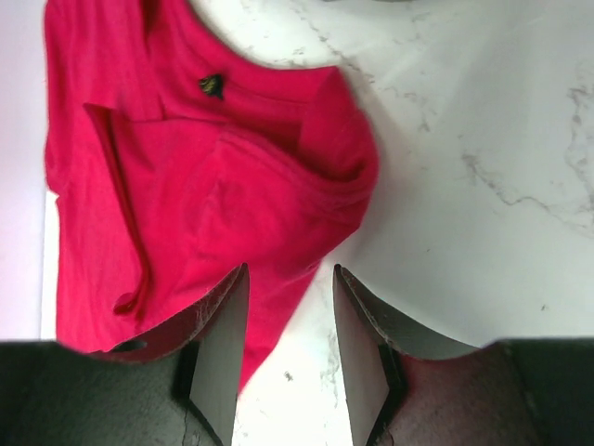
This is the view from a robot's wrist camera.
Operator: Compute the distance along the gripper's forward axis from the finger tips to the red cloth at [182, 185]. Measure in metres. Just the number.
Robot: 0.080
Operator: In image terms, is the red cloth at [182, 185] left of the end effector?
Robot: Yes
